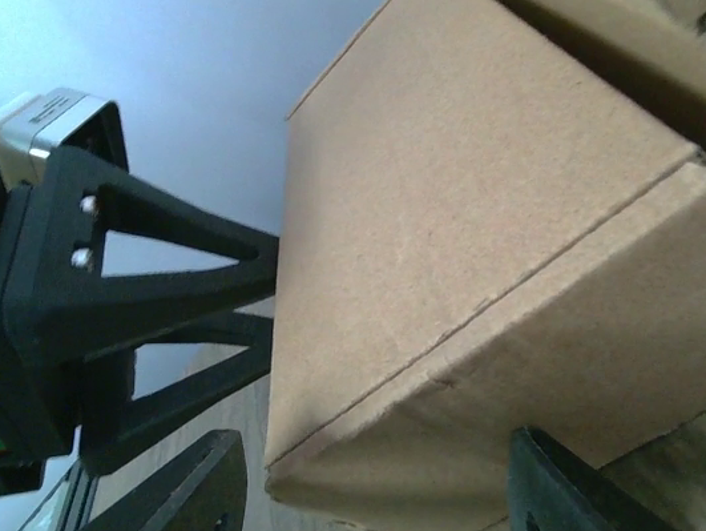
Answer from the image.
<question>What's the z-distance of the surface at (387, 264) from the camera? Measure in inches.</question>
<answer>4.2 in.</answer>
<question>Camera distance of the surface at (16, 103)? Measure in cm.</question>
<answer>19.5 cm.</answer>
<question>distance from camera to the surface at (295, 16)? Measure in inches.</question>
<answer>11.8 in.</answer>
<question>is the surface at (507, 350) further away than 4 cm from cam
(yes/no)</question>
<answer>Yes.</answer>
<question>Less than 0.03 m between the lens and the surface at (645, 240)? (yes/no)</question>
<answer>No.</answer>
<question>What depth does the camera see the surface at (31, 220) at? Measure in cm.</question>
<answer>13.5 cm.</answer>
